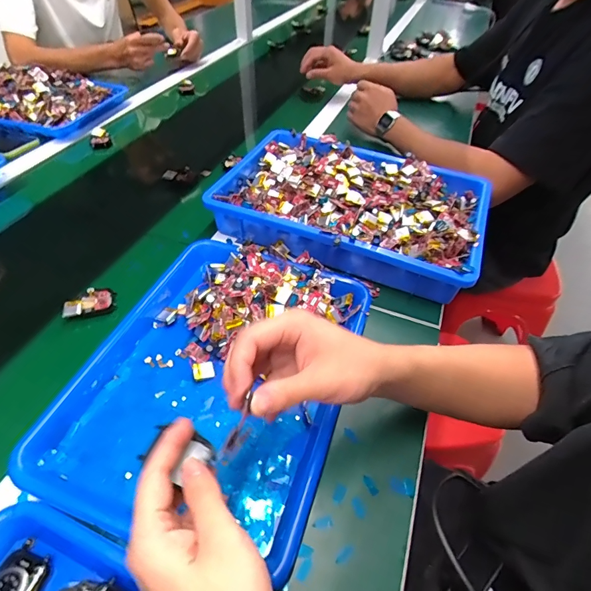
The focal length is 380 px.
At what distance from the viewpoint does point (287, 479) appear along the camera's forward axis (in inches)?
13.31

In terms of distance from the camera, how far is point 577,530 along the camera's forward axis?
0.937 ft

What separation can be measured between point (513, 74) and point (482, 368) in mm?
655

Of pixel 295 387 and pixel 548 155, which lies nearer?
pixel 295 387

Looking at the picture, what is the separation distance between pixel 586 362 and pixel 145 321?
17.38 inches

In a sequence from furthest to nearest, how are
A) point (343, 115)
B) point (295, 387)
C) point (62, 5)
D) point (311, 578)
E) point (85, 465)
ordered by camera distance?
point (62, 5) → point (343, 115) → point (85, 465) → point (311, 578) → point (295, 387)

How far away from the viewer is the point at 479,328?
4.330 ft

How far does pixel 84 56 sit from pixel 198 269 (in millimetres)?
798

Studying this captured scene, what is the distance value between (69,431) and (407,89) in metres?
0.98

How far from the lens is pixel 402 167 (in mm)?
603

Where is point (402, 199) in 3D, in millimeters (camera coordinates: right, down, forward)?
(151, -136, 538)

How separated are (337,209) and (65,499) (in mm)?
443

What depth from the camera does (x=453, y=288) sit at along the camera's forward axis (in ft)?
1.48

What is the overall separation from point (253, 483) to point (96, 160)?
0.70 metres

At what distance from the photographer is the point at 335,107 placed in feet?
3.00

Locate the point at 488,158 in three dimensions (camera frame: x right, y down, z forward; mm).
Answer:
(296, -210, 581)

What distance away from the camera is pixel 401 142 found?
726 millimetres

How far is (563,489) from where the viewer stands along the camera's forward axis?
0.29 m

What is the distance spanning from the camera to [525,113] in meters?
0.59

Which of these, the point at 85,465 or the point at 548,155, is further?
the point at 548,155

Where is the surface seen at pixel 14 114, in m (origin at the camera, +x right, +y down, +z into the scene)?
(-0.546, -0.351, 0.736)

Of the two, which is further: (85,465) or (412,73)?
(412,73)

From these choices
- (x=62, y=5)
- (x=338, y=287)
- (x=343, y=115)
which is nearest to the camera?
(x=338, y=287)
